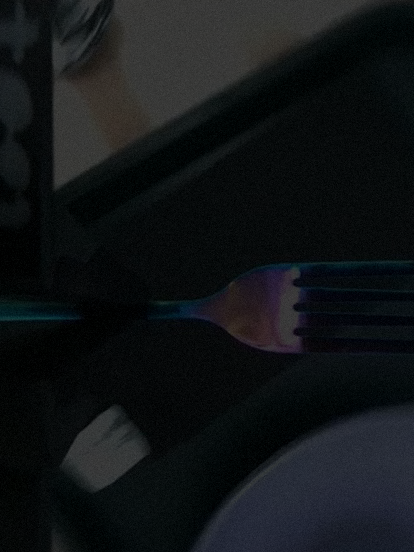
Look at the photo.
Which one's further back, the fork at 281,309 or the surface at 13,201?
The fork at 281,309 lies farther out.

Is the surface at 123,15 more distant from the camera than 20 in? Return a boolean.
False

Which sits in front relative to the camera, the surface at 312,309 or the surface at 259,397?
The surface at 312,309 is closest.

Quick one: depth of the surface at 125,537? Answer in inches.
Depth: 9.5 in.

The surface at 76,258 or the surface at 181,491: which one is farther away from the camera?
It would be the surface at 181,491.

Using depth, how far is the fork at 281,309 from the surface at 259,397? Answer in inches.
About 5.8 in apart.

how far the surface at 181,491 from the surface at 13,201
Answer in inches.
Just about 9.8 in.

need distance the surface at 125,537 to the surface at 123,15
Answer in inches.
That's roughly 12.1 in.

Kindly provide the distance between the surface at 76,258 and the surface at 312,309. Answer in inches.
About 2.7 in, straight-line.

